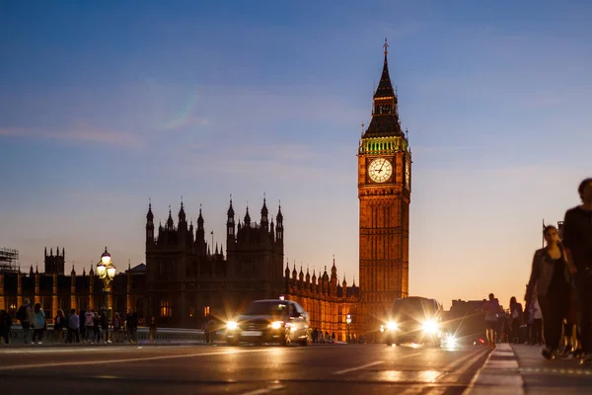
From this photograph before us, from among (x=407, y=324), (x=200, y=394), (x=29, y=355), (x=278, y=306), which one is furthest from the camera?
(x=407, y=324)

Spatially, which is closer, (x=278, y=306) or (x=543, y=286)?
(x=543, y=286)

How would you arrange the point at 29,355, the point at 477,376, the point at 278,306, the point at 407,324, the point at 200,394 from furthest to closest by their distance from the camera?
the point at 407,324 > the point at 278,306 > the point at 29,355 > the point at 477,376 > the point at 200,394

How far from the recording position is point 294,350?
22.1m

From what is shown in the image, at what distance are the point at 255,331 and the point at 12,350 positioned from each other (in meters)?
6.97

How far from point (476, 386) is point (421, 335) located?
25.0 meters

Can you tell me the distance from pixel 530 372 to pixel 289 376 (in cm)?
304

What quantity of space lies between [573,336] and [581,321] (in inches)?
143

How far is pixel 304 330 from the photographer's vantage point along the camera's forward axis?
2952 centimetres

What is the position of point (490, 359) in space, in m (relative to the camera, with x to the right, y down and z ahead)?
(3.14, 2.62, 17.17)

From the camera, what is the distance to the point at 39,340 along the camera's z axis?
3594cm

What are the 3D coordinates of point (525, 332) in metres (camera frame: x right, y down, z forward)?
(11.47, 6.73, 53.22)

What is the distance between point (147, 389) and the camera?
8.84 m

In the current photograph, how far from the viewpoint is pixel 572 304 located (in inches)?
555

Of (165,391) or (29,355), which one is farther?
(29,355)

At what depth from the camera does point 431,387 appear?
952 centimetres

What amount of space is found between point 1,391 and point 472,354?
14.1 m

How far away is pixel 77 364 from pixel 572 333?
6935mm

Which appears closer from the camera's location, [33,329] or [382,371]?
[382,371]

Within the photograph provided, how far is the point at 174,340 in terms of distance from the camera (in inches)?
2190

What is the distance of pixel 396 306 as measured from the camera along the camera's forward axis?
35.9 meters

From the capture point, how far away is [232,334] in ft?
89.1

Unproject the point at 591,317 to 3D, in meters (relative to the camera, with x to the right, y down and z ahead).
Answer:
(3.16, 1.28, 11.40)
